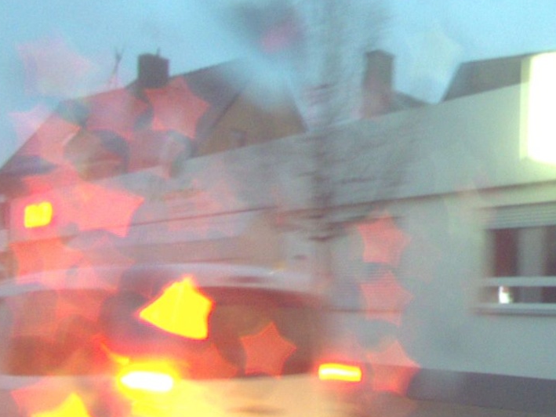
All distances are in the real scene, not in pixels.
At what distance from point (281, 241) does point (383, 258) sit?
113 inches

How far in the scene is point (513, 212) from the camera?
11.3 m

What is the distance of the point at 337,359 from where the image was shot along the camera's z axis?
5251 millimetres

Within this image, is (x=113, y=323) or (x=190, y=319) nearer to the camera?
(x=190, y=319)

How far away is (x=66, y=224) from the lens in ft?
80.3

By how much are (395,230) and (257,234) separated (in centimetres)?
327

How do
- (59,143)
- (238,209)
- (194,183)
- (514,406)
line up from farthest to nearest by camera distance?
(59,143), (194,183), (238,209), (514,406)

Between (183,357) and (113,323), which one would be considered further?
(113,323)

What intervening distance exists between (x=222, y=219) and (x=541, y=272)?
7.66 metres

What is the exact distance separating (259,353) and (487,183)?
24.6 ft

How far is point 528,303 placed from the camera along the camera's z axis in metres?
11.0

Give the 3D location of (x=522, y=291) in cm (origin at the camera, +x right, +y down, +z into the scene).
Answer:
(355, 116, 1098)

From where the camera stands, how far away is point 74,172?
109ft

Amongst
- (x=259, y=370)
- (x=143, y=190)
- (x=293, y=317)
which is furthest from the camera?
(x=143, y=190)

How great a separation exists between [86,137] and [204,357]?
32.3 m

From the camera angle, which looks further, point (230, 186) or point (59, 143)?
point (59, 143)

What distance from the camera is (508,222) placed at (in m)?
11.3

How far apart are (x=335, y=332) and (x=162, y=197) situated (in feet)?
48.6

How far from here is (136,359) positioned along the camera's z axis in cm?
443

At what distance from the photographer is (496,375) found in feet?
36.7

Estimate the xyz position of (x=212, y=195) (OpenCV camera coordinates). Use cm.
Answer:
(-139, -25, 1796)

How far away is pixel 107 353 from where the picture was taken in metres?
5.03

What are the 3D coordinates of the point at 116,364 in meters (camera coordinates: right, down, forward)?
(-0.94, 0.91, 4.82)
